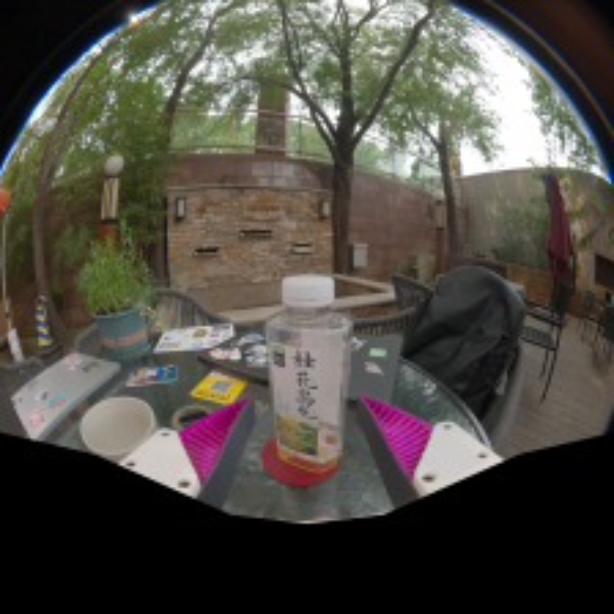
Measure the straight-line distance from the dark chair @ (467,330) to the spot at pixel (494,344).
~0.081 m.
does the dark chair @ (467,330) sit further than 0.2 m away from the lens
Yep.
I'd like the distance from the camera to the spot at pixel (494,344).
~0.362 m.
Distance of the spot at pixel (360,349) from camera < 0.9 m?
Yep.
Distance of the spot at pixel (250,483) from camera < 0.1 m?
Nope.
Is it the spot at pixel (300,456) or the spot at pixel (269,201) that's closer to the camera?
The spot at pixel (300,456).
